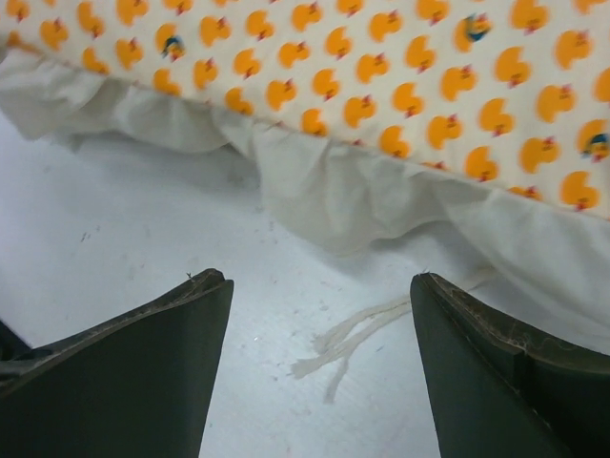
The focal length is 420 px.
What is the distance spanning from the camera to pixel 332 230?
0.25 meters

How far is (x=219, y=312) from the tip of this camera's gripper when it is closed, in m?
0.04

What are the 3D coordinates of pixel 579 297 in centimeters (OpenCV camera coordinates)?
(12.6, 3.1, 18.2)

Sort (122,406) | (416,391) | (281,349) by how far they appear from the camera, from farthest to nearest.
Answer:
(281,349) → (416,391) → (122,406)

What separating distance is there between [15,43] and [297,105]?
0.16 m

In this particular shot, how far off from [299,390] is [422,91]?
0.760 ft

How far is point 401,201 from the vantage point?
0.738 ft

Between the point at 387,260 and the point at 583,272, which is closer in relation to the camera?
the point at 583,272

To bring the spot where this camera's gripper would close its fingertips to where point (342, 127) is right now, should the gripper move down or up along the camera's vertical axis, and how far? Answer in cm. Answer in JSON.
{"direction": "up", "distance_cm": 6.8}

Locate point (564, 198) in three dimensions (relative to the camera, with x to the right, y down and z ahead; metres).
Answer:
(0.112, -0.013, 0.171)

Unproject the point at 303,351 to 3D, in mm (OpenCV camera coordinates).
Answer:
(-1, 94, 317)

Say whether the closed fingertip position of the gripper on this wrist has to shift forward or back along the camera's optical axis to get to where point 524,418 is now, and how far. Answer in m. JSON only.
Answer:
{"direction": "back", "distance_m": 0.083}

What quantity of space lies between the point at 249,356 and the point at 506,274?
207 mm

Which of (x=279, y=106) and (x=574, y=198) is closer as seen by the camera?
(x=574, y=198)

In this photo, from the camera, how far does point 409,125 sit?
19.3cm

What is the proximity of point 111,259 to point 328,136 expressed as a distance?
259mm

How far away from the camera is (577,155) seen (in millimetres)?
167

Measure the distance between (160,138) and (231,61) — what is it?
0.265 ft

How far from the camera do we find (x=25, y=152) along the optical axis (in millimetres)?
420

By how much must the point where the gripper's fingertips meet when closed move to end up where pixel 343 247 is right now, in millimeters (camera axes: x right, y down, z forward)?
(19, -6, 110)

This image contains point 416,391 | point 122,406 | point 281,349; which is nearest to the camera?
point 122,406

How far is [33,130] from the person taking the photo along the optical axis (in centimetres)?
29.2

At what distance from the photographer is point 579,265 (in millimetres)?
177

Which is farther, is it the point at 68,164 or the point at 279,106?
the point at 68,164

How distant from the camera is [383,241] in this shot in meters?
0.32

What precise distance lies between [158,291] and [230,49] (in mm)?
223

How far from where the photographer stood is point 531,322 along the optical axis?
279 mm
